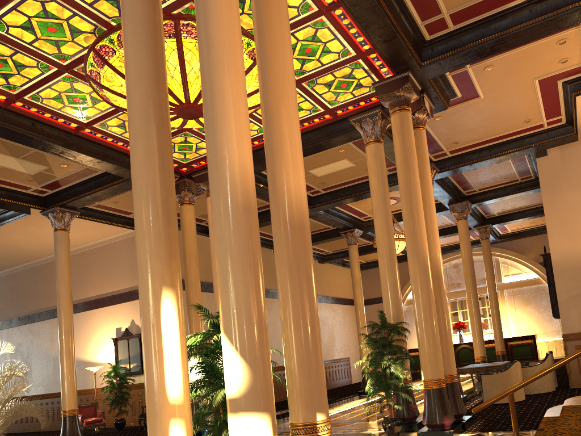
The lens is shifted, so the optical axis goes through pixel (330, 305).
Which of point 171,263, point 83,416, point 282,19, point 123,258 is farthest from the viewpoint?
point 123,258

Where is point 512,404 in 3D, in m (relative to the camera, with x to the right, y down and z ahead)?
(2.04, 1.09, 5.45)

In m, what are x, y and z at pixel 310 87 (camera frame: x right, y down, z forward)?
(-0.38, -3.84, 8.67)

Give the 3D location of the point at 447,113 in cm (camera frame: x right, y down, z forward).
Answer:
(243, -402, 1033)

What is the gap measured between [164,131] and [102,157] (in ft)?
22.1

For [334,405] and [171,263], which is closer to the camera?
[171,263]

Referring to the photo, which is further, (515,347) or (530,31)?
(515,347)

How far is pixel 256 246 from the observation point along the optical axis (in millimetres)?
3705

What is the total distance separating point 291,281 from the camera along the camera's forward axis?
4.33 meters

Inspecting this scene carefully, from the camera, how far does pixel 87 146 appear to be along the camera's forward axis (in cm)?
961

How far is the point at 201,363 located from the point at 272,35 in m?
3.06

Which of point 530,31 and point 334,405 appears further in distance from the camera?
point 334,405

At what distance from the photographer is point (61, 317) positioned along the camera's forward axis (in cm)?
1203

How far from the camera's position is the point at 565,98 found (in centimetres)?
1016

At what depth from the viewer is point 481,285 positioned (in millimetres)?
24048

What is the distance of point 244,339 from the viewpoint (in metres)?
3.54

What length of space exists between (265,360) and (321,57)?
609 cm

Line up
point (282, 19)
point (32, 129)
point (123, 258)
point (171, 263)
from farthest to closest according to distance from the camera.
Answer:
1. point (123, 258)
2. point (32, 129)
3. point (282, 19)
4. point (171, 263)

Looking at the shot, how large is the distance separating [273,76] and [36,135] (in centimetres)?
638

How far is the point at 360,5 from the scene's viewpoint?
6372 millimetres

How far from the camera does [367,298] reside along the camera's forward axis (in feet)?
88.3

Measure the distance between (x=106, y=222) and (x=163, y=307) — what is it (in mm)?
11378

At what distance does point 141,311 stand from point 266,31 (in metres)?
2.80
